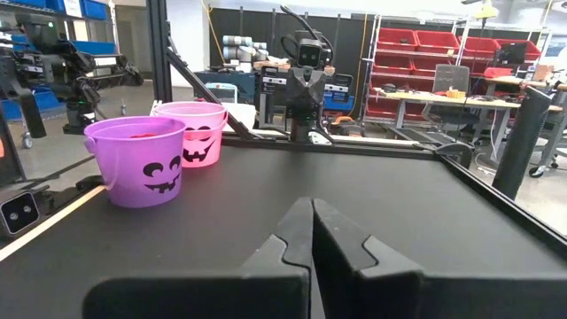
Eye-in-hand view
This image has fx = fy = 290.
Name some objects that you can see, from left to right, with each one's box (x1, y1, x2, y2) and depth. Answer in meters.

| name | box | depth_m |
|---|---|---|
| purple bucket | [84, 116, 185, 208] | 0.406 |
| pink bucket | [156, 102, 228, 167] | 0.571 |
| red plastic bin | [373, 56, 413, 74] | 3.923 |
| red plastic bin | [377, 28, 417, 51] | 3.860 |
| wooden desk | [381, 91, 563, 164] | 3.080 |
| red plastic bin | [412, 58, 453, 76] | 3.893 |
| red plastic bin | [416, 31, 459, 55] | 3.839 |
| black office chair | [422, 64, 479, 130] | 3.428 |
| red plastic bin | [461, 60, 489, 76] | 3.729 |
| red plastic bin | [463, 37, 501, 58] | 3.753 |
| wooden desk | [485, 76, 567, 90] | 3.412 |
| red plastic bin | [495, 39, 541, 61] | 3.558 |
| black computer monitor | [498, 43, 527, 65] | 3.580 |

